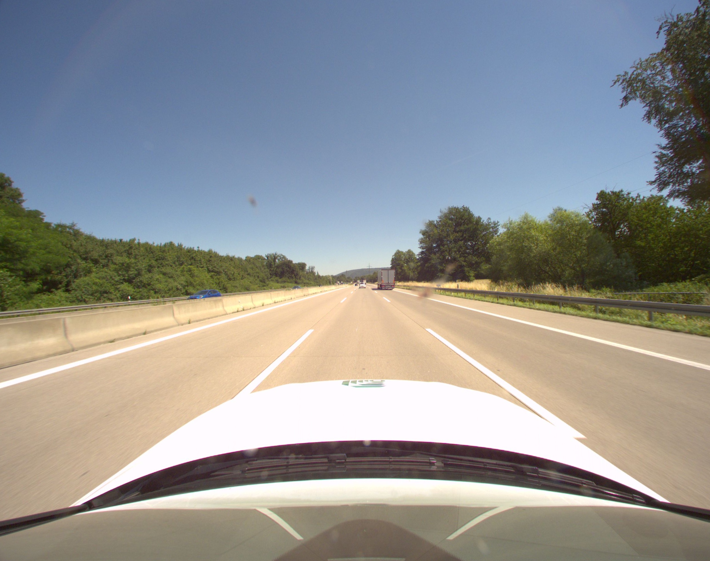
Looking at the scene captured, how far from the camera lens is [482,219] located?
59872mm

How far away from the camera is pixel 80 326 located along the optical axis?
6591mm

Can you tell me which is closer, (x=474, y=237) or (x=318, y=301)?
(x=318, y=301)

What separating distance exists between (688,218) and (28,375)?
49913mm

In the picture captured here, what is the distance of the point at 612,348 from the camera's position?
5.78 m

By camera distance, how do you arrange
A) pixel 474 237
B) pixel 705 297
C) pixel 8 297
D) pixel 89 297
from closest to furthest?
pixel 705 297 < pixel 8 297 < pixel 89 297 < pixel 474 237

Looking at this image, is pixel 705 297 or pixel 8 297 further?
pixel 8 297

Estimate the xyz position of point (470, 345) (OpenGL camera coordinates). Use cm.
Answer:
(255, -151, -613)

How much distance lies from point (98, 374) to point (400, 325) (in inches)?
297

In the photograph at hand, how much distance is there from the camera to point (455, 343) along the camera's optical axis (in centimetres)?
653

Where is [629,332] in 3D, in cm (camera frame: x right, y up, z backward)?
(753, -148, -742)

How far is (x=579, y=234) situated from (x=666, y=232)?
20.6 metres

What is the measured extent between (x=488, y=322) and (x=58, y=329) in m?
12.1

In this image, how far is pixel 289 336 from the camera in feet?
24.8

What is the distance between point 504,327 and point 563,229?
20.4 m

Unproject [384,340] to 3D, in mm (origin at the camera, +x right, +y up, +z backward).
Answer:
(643, -1574, -6859)

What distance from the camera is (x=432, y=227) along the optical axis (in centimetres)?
6922

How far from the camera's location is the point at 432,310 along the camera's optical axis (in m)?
13.7

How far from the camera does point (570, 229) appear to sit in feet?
72.4

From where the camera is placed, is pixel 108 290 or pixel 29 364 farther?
pixel 108 290

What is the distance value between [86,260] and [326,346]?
4947 cm

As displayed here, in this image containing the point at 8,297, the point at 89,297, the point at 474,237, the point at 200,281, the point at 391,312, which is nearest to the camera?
the point at 391,312

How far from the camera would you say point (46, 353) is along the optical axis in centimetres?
572
